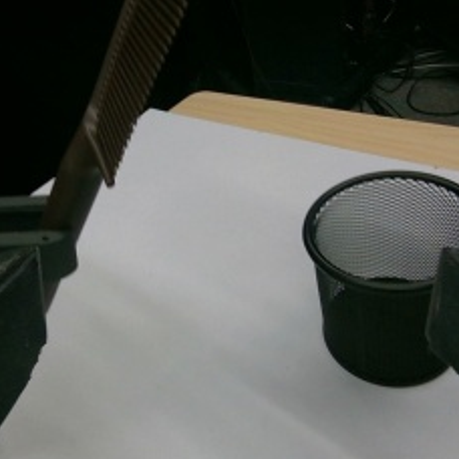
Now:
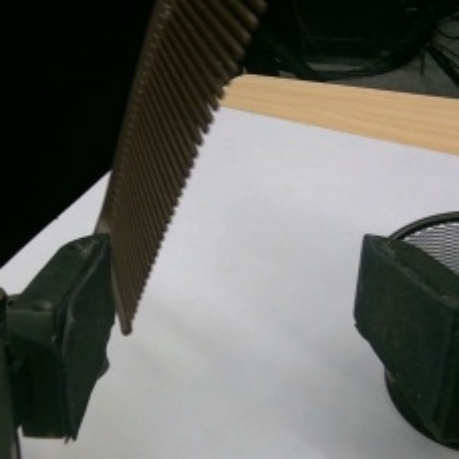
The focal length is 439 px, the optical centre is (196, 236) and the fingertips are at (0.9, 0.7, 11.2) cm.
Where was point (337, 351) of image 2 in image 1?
[282, 312]
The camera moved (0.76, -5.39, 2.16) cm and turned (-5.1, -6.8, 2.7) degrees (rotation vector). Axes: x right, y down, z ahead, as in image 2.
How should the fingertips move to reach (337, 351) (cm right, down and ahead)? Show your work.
Same point in image 1: (282, 312)
Lens distortion: small
Corrected for the turn = (282, 312) rotated by (5.1, 6.8, -2.7) degrees = (339, 269)
Disparity in y = 269 - 351 = -82 px
Pixels from centre = 269 - 236 = 33 px
Depth = (focal length × move down - pixels from centre × move ahead) / disparity = (439 × (-5.39) - 33 × 2.16) / (-82) = (-2366.21 - 71.28) / (-82) = -2437.49 / (-82) = 29.7 cm
Right of the camera = (x - centre x) × depth / focal length = (337 - 196) × 29.7 / 439 = 9.5 cm
Down from the camera = (y - centre y) × depth / focal length = (351 - 236) × 29.7 / 439 = 7.8 cm
Offset = (right, down, depth) - fingertips = (9.5, 7.8, 29.7) - (0.9, 0.7, 11.2) = (8.6, 7.1, 18.5) cm
Between the fingers? no
